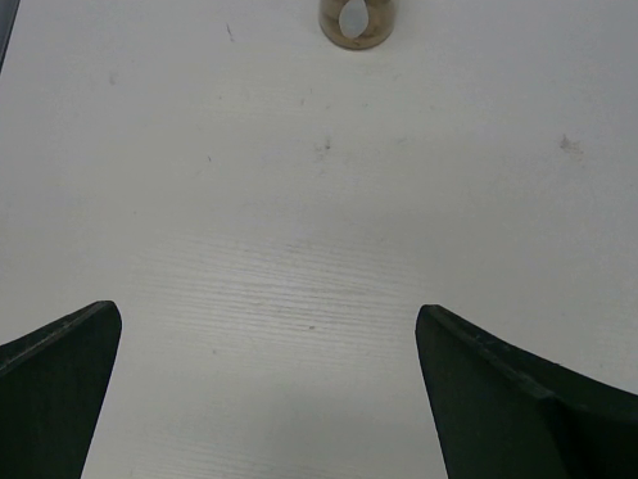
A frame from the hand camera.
The range offset of pixel <218, 17> beyond pixel <57, 453> is 32.7 cm.
In this photo, of pixel <488, 343> and pixel <557, 276>, the one closer to the camera is pixel <488, 343>.
As the crow flies, pixel <168, 71> to pixel <458, 470> is 39.5 cm.
From the lens, pixel <227, 16> is about 43.3 cm away.
The camera sees pixel <168, 71> at a depth of 42.0 cm.
The distance from the camera to pixel <458, 470> is 11.5 cm.
